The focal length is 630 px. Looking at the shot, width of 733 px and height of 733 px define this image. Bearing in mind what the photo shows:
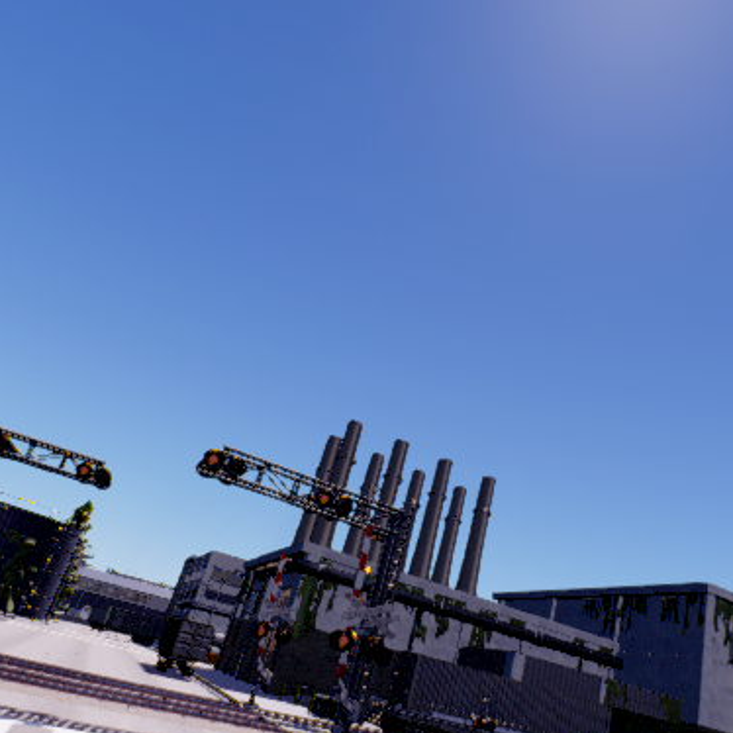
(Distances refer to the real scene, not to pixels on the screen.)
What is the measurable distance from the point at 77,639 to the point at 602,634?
4949cm

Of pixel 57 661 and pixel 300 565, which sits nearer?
pixel 57 661

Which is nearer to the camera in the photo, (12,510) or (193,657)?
(193,657)

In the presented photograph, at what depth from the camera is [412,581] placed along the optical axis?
47324 millimetres

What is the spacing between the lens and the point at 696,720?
136 feet

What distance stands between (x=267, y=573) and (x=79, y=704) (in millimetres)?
32188

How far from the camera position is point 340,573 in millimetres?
44965

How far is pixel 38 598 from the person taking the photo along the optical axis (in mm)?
81365

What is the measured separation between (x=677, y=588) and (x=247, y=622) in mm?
38475

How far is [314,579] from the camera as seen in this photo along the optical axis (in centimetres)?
4518

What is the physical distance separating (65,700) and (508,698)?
20.6m

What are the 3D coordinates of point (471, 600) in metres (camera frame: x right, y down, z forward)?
(8.69, 19.75, 48.49)

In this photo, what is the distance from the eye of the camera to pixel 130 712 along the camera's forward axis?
19.5m

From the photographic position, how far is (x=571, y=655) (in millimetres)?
50692

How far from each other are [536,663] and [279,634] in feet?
67.0

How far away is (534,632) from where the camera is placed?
4897 cm

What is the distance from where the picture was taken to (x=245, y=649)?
51.3 meters

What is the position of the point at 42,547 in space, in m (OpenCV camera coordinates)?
(-40.45, 24.22, 81.73)

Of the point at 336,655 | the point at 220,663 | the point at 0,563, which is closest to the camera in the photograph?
the point at 336,655

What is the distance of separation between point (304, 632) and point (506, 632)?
54.6 ft

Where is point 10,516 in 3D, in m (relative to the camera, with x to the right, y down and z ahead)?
(-42.85, 19.65, 79.94)

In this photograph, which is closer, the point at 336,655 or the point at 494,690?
the point at 494,690

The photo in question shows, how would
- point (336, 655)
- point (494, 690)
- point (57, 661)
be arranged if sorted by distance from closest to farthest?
1. point (494, 690)
2. point (57, 661)
3. point (336, 655)
